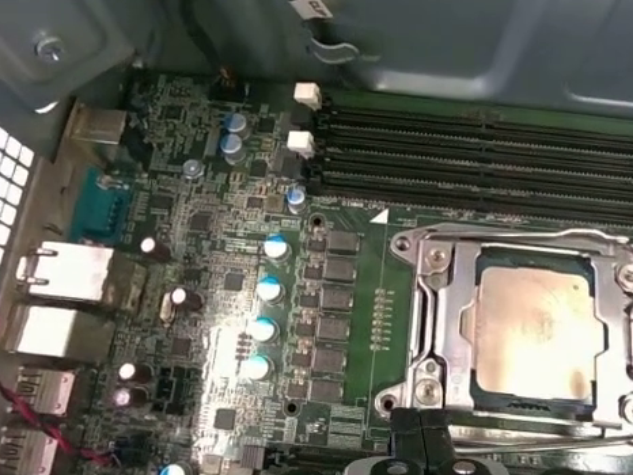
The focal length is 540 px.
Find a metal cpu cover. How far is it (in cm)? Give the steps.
Position in the image: (530, 318)
Edges: (525, 422), (545, 232)
Size in the image = sqrt((545 - 525)^2 + (422 - 232)^2) = 191 px
True size: about 6.7 cm
Distance = focal length * true size / size in the image = 540 * 6.7 / 191 = 18.9 cm
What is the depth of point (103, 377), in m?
0.178
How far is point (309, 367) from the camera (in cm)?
18.3
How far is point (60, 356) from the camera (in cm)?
15.5
